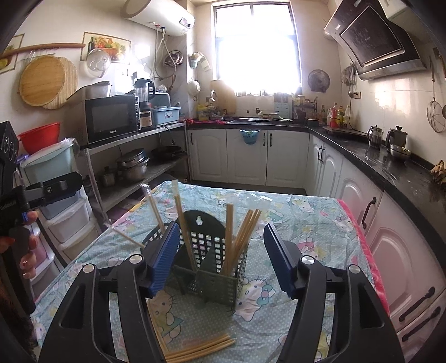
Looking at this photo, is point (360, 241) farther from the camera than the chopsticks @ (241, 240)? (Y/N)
Y
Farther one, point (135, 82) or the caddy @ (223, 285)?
point (135, 82)
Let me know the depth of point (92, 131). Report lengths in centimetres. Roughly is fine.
around 72 cm
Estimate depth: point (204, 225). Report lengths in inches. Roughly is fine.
around 11 in
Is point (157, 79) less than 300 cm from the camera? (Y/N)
Y
